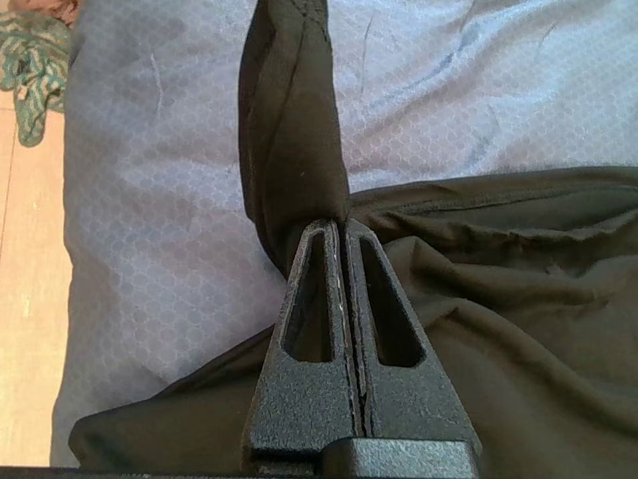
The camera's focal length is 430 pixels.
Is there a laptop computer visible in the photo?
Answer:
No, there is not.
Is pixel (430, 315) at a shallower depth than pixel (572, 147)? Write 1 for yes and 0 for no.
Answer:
1
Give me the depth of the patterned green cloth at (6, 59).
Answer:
0.772 meters.
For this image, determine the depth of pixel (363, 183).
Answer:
0.251 meters.
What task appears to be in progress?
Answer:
Handling or folding a garment
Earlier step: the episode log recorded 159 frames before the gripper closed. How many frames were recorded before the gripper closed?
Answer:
159 frames
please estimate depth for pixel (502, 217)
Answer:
0.263 meters.
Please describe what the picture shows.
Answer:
A black two-fingered gripper is pinching a piece of dark fabric above a grayish-blue, quilted-looking surface, with a patterned green cloth lying at the upper left.
